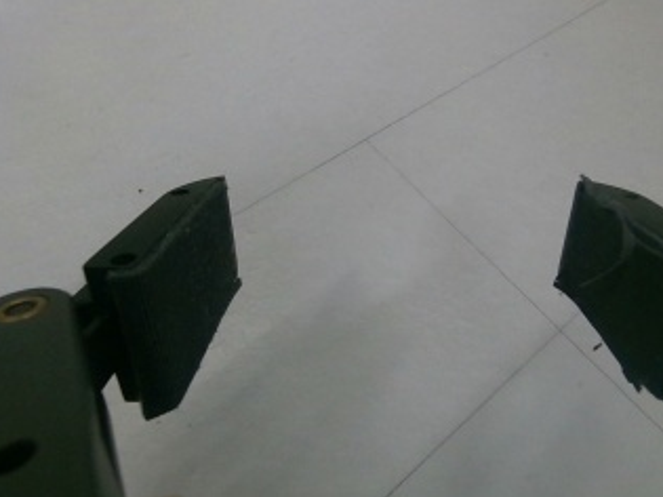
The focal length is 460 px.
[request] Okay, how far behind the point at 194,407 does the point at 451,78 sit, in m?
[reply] 0.060 meters
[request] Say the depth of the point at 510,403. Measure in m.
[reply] 0.117 meters
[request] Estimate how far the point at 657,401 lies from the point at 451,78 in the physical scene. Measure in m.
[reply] 0.131 meters
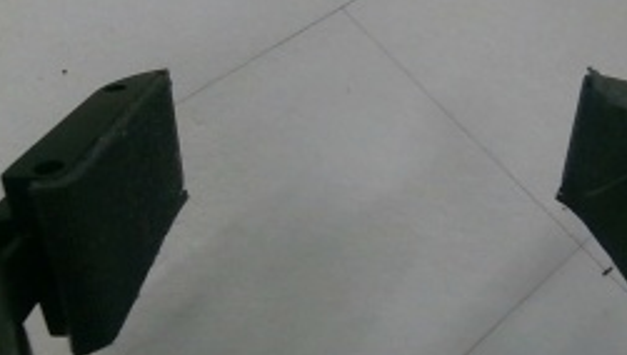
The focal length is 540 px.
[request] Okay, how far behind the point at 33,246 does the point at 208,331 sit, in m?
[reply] 0.044 meters
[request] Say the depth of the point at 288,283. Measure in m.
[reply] 0.123 meters
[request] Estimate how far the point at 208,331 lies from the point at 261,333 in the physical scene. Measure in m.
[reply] 0.011 meters
